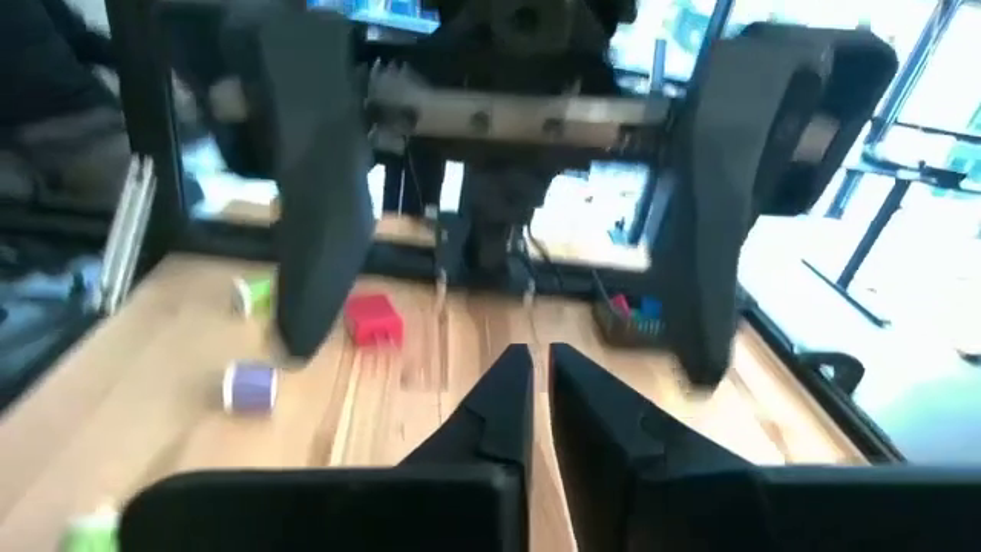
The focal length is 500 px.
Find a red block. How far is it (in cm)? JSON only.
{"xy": [371, 321], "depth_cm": 48.1}
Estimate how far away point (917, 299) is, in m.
3.07
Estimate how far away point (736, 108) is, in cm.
11.3
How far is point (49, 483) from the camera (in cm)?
31.5
